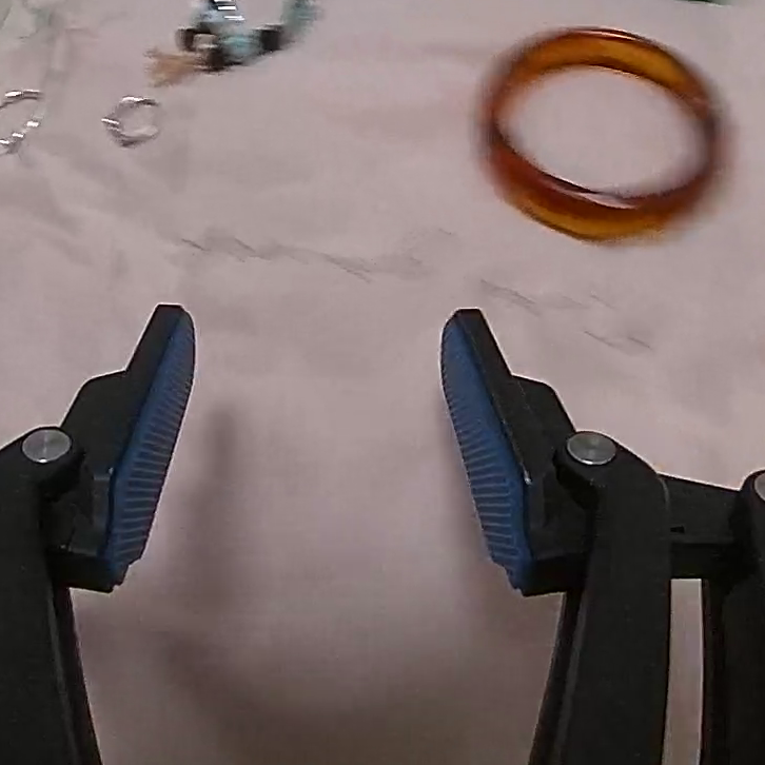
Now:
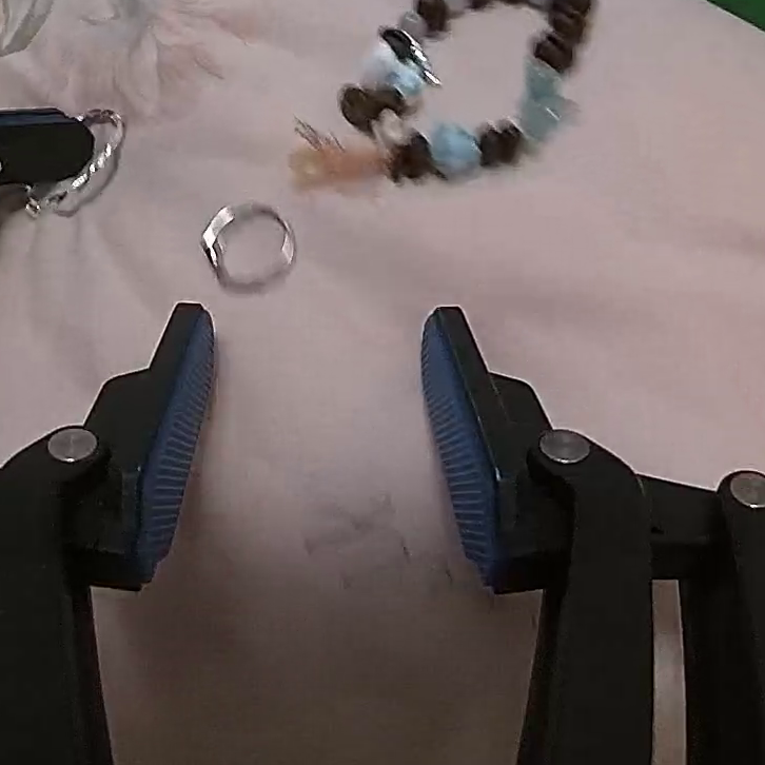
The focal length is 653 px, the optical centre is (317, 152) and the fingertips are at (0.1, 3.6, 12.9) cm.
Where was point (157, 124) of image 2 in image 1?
[69, 75]
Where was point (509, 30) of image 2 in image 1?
out of view
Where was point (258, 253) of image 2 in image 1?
[141, 123]
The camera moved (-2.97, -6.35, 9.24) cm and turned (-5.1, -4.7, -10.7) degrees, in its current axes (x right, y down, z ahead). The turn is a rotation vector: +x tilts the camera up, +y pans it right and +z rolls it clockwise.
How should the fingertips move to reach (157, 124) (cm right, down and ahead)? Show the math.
Match in image 1: (69, 75)
Lens distortion: too large to triangulate
Estimated depth: about 16.8 cm
Right of the camera = (x - centre x) * depth / focal length = (157 - 317) * 16.8 / 653 = -4.1 cm
Down from the camera = (y - centre y) * depth / focal length = (124 - 152) * 16.8 / 653 = -0.7 cm
Offset = (right, down, depth) - fingertips = (-4.1, -0.7, 16.8) - (0.1, 3.6, 12.9) = (-4.2, -4.3, 3.9) cm
Between the fingers? no
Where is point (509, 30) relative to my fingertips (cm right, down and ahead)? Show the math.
Match in image 1: out of view, so can't triangulate
Estimated depth: about 17.0 cm
Right of the camera: about 5.2 cm
Down from the camera: about -3.3 cm
Offset = (right, down, depth) - fingertips = (5.2, -3.3, 17.0) - (0.1, 3.6, 12.9) = (5.1, -6.9, 4.1) cm
Between the fingers? no
